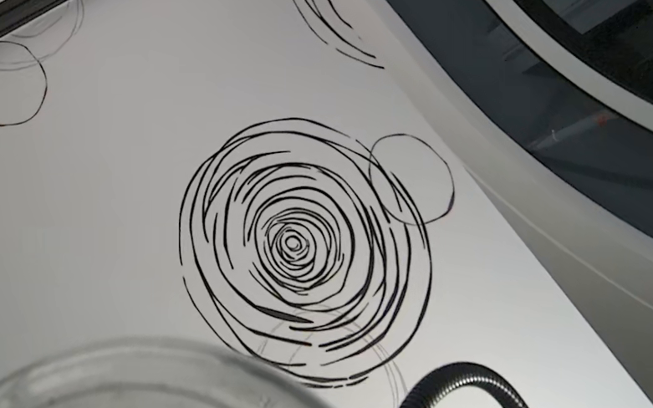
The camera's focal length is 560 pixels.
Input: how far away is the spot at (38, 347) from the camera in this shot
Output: About 59.8 centimetres.
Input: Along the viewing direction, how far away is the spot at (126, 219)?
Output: Around 66.4 centimetres.
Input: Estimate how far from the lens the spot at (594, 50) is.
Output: Approximately 191.4 centimetres.
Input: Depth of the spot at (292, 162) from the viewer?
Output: Maybe 76.2 centimetres.
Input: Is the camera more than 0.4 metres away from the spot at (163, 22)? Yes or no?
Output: Yes.
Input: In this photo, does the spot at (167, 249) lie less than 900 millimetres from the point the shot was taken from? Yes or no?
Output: Yes.
